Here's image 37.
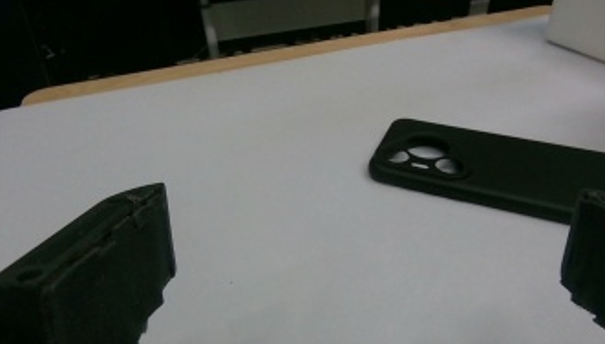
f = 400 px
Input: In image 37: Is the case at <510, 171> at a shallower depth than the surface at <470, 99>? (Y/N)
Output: Y.
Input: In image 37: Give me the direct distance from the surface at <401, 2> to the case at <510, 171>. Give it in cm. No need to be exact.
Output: 229
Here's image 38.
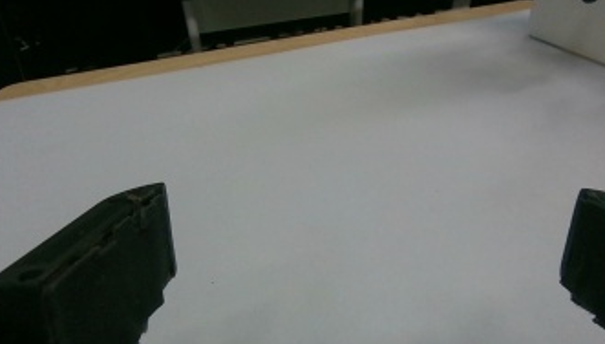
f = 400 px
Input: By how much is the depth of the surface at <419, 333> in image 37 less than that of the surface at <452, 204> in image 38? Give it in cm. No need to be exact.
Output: 7
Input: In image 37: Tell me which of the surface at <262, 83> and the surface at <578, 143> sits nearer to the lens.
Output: surface at <578, 143>
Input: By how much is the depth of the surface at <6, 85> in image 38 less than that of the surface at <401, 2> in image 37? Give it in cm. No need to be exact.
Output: 106
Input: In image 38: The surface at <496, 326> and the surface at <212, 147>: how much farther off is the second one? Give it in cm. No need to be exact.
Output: 13
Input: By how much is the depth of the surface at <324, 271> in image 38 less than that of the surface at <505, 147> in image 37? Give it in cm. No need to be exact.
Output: 7
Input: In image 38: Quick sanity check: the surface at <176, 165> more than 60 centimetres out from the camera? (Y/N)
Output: N.
